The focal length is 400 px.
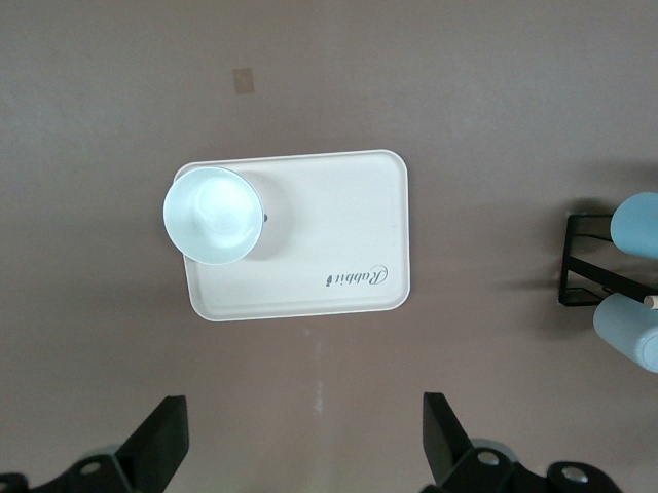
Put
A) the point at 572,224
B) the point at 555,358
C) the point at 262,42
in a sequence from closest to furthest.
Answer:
the point at 262,42 < the point at 572,224 < the point at 555,358

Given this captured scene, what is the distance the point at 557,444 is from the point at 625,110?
0.502 m

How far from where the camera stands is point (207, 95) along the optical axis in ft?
1.632

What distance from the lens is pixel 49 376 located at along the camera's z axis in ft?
1.918

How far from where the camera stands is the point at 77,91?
1.621ft

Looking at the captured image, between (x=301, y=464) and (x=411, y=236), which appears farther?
(x=301, y=464)

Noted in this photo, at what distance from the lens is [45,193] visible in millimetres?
523

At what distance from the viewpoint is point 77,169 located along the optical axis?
51.7 cm

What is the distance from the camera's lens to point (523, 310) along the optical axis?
0.573 m

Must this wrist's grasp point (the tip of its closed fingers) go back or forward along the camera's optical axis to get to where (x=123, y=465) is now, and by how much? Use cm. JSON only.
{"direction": "back", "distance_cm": 5.3}

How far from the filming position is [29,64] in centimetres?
48.6

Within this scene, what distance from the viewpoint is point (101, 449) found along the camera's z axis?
0.611 metres

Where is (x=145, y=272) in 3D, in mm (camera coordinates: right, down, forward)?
(-259, 30, 551)

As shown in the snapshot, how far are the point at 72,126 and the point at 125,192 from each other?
0.335 ft

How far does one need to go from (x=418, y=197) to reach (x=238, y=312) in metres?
0.298

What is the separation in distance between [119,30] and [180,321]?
0.382m

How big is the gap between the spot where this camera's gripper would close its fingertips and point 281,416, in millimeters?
485

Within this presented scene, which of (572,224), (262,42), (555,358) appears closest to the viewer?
(262,42)

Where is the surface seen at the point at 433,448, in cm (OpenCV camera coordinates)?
(3.4, 6.6, 13.3)

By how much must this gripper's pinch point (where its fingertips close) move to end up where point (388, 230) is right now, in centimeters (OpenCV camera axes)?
(8.6, -9.0, 37.6)

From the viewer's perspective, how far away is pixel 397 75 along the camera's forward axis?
49.6cm

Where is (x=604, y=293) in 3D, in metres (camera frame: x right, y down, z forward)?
(0.389, 0.061, 0.565)

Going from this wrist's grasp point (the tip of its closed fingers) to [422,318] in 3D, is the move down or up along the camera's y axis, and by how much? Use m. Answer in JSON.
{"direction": "down", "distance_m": 0.036}

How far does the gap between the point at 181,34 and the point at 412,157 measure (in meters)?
0.324

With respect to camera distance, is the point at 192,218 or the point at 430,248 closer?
the point at 192,218

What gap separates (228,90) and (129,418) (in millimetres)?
502
